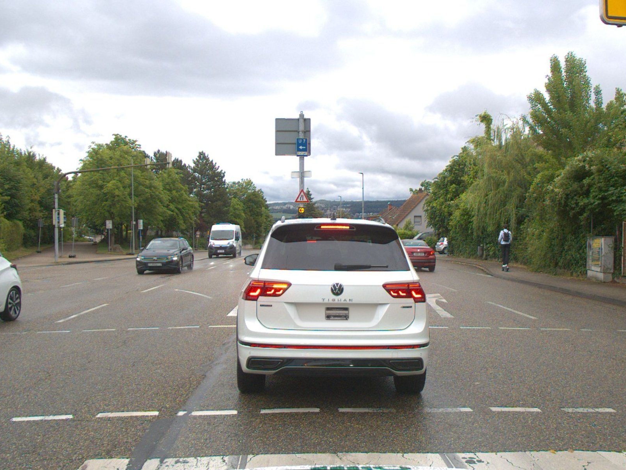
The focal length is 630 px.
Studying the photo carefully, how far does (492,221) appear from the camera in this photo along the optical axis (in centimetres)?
3301

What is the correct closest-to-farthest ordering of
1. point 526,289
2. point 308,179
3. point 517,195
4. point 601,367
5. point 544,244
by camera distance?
point 601,367, point 526,289, point 544,244, point 517,195, point 308,179

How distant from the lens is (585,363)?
7.63m

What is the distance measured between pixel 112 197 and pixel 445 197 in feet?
100

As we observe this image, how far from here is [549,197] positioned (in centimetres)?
2133

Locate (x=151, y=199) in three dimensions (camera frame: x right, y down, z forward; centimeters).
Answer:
(-1660, -351, 6527)

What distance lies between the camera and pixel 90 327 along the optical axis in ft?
36.0

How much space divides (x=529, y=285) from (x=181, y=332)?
13983mm

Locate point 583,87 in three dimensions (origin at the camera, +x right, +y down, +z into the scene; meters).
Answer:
(10.07, -5.23, 23.24)

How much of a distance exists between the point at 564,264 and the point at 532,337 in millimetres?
15527

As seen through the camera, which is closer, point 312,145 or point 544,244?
point 544,244

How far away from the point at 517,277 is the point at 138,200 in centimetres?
4769

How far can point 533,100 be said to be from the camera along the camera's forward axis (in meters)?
24.8

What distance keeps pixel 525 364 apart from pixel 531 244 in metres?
20.2

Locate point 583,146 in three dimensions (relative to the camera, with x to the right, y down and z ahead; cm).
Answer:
(1036, -324, 2399)

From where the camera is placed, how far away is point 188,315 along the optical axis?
40.3 feet

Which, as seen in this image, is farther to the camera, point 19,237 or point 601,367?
point 19,237

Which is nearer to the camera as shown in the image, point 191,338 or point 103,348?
point 103,348

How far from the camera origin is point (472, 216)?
40.4m

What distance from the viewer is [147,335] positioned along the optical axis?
9.77 m

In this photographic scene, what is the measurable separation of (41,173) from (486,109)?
158 ft

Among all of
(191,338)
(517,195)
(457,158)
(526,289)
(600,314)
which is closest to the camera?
(191,338)

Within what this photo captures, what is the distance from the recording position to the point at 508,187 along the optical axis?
32.4m
